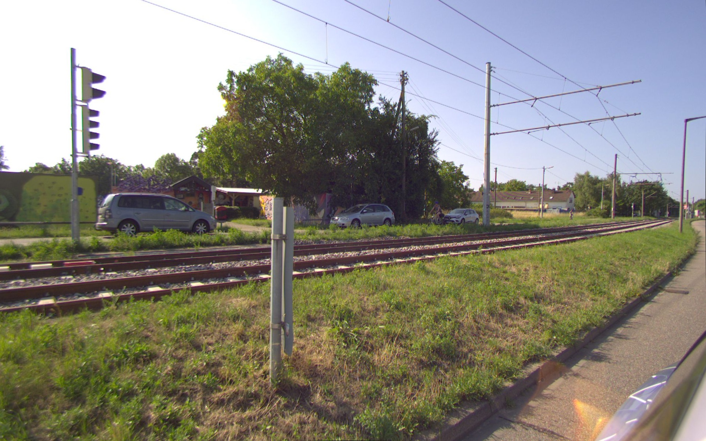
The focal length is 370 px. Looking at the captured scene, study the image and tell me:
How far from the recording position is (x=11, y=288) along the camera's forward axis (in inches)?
211

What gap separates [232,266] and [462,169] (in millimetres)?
53925

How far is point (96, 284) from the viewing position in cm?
541

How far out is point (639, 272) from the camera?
27.6ft

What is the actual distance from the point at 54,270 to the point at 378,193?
25.5 meters

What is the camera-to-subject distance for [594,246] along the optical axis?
35.1ft

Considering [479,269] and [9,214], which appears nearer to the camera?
[479,269]

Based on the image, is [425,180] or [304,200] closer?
[304,200]

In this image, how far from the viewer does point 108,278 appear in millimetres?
6074

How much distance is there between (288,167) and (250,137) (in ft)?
17.4

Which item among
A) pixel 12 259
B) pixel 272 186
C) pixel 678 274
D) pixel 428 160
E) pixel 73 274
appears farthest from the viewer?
pixel 428 160

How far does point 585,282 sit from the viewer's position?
658cm

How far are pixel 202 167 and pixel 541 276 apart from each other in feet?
99.1

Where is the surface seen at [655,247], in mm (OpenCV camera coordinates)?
(11316, 1103, 13442)

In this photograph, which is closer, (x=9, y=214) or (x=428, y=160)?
(x=9, y=214)

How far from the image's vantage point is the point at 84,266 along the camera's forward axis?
6655mm

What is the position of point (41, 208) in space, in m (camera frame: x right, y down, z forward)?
(-16.59, -0.42, 19.77)

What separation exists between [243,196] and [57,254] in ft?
129

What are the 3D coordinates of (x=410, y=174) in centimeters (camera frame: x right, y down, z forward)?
(494, -323, 2909)

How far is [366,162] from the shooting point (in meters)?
27.3

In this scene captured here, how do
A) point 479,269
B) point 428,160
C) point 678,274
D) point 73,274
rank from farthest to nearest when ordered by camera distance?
point 428,160, point 678,274, point 73,274, point 479,269

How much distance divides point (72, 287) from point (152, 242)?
16.0ft

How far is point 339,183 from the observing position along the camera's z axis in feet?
91.6
